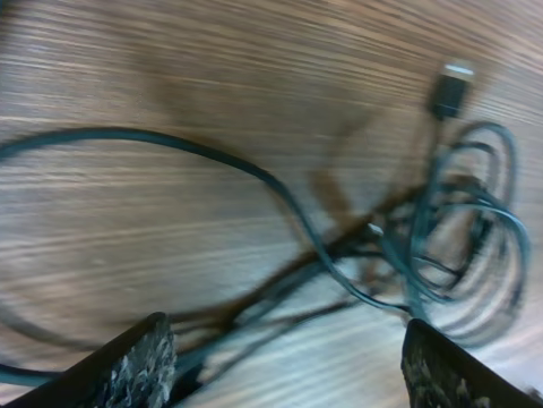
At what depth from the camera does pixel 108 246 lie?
0.120 m

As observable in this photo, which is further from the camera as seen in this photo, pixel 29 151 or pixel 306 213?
pixel 306 213

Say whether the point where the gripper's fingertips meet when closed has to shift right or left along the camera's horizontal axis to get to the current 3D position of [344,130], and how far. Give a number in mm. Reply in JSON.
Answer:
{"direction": "right", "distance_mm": 26}

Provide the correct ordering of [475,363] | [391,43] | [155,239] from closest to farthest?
[475,363] → [155,239] → [391,43]

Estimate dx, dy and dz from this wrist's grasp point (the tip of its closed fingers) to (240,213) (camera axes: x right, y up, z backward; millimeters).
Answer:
(-16, 30, -45)

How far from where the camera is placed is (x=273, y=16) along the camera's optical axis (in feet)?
0.397

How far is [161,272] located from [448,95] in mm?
153

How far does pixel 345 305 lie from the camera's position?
0.621 feet

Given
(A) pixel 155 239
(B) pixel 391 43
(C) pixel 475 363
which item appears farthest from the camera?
(B) pixel 391 43

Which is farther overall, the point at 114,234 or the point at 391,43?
the point at 391,43

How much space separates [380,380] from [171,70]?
221mm

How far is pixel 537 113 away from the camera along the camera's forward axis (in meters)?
0.224

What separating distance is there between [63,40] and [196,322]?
10.4 cm

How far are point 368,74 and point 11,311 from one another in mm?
148

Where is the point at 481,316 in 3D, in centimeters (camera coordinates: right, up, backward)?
(16.7, -8.9, -28.0)

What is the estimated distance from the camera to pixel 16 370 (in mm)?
118

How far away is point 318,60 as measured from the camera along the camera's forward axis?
13.4 centimetres

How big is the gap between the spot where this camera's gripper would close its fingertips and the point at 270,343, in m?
0.083

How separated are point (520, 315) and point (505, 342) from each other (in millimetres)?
29

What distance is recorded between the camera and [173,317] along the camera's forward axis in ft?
0.460

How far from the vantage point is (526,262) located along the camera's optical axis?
28.5 centimetres

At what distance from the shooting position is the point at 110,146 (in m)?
0.110

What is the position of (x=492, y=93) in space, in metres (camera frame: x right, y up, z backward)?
(0.121, 0.060, -0.193)

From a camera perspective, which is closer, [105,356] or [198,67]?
[105,356]

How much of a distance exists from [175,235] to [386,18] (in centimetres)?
11.7

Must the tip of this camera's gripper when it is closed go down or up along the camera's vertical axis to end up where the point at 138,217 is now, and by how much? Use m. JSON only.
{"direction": "up", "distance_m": 0.030}

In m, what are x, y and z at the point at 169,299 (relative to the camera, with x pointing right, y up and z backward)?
(-0.037, -0.035, -0.137)
